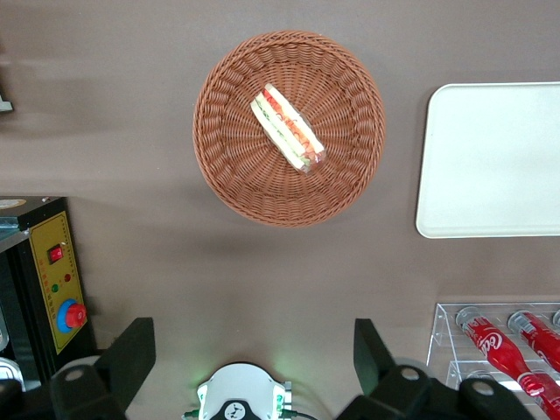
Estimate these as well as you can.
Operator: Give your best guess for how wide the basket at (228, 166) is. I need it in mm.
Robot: 290 millimetres
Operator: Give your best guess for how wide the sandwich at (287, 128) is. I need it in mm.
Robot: 53 millimetres
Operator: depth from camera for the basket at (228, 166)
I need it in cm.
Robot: 57.2 centimetres
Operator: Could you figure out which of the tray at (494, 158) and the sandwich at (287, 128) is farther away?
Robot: the tray
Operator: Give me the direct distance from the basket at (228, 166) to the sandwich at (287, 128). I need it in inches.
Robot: 5.7 inches
